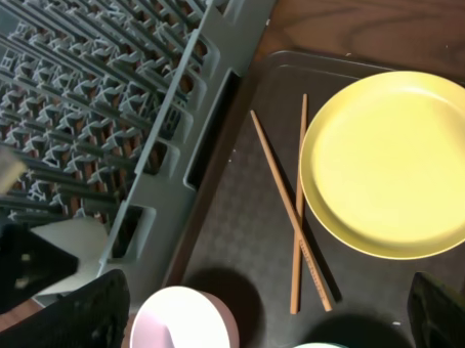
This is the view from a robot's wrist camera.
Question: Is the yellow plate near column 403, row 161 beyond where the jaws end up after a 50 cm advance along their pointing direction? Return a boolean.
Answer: false

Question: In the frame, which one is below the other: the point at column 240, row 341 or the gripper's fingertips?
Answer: the point at column 240, row 341

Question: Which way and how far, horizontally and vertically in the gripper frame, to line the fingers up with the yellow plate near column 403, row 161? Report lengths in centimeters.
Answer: 13.7 right and 5.1 down

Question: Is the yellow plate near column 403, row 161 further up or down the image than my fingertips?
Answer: up

